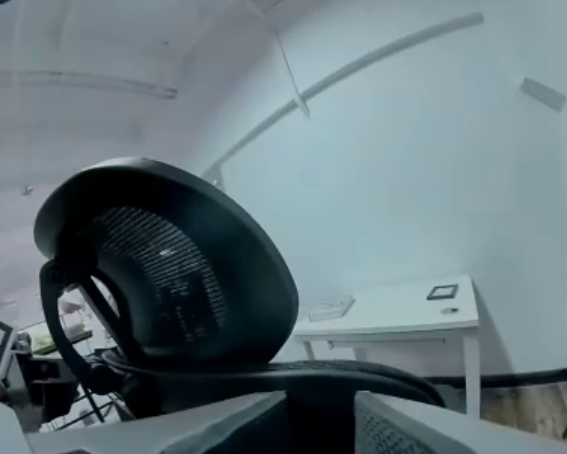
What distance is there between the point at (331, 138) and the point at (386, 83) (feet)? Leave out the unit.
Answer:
1.6
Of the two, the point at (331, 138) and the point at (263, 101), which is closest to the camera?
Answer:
point at (331, 138)
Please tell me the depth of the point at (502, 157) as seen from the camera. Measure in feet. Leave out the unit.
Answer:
2.8
